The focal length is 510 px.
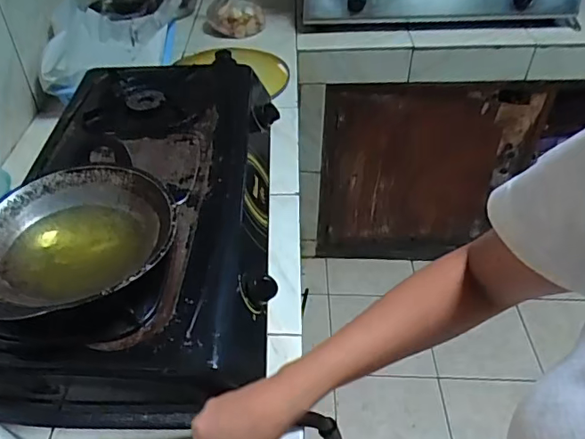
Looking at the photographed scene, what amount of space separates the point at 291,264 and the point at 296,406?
0.390 m

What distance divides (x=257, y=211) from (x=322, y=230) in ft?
3.249

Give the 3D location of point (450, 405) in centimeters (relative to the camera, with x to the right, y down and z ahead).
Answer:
(43.9, 52.4, 149.0)

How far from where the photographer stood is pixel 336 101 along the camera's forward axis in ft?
4.764

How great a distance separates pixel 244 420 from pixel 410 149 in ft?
4.107

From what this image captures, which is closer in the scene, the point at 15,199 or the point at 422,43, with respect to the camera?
the point at 15,199

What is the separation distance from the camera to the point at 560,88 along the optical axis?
1.457m

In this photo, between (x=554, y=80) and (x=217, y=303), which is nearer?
(x=217, y=303)

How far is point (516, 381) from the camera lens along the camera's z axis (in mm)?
1503

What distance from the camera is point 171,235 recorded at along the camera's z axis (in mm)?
570

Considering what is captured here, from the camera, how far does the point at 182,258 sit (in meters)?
0.634

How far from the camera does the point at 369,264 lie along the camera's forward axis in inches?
70.78

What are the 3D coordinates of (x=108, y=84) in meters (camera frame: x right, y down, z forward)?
(-0.348, -0.256, 0.944)

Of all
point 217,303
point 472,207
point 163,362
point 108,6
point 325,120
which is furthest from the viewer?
point 472,207

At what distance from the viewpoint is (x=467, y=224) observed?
5.667ft

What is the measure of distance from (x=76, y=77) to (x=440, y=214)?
1.159 m

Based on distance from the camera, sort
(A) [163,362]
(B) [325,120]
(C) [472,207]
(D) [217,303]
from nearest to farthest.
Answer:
(A) [163,362], (D) [217,303], (B) [325,120], (C) [472,207]

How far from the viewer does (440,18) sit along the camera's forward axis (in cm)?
141.1

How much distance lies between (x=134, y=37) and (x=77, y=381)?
3.267 feet

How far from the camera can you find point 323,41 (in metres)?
1.373

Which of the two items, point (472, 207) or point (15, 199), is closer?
point (15, 199)

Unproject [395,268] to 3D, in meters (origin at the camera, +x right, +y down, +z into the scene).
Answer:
(0.345, 0.167, 1.783)

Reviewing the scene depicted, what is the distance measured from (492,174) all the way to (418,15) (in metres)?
0.523
